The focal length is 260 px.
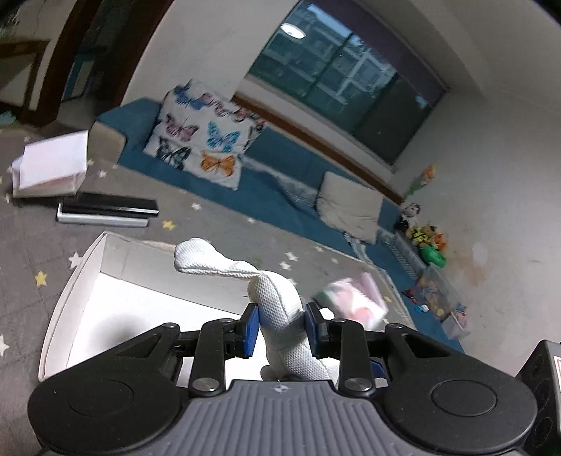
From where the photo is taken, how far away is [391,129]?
2.695 m

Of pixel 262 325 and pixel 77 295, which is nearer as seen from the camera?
pixel 262 325

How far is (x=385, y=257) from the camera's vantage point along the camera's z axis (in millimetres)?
2080

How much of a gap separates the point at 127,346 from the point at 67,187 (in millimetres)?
347

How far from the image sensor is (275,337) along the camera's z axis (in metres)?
0.141

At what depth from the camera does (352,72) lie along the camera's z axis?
87.62 inches

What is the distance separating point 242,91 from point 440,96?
8.115 ft

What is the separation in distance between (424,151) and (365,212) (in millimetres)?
1339

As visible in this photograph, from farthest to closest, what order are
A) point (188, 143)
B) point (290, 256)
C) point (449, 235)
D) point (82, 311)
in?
1. point (449, 235)
2. point (188, 143)
3. point (290, 256)
4. point (82, 311)

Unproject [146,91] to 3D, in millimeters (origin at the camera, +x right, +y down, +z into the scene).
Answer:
(-994, -1131, 1464)

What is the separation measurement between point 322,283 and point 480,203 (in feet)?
7.081

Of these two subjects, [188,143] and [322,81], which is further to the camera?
[322,81]

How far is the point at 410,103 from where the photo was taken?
2499 mm

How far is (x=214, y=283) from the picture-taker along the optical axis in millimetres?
319

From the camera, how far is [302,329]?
141mm

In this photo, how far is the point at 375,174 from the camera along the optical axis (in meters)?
2.779

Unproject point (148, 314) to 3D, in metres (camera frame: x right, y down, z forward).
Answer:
(-0.163, 0.083, 0.280)

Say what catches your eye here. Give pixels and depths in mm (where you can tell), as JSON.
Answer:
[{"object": "open white box", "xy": [70, 298], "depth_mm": 172}, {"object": "white folded box", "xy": [53, 165]}, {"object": "butterfly cushion", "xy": [203, 144], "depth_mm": 1400}]
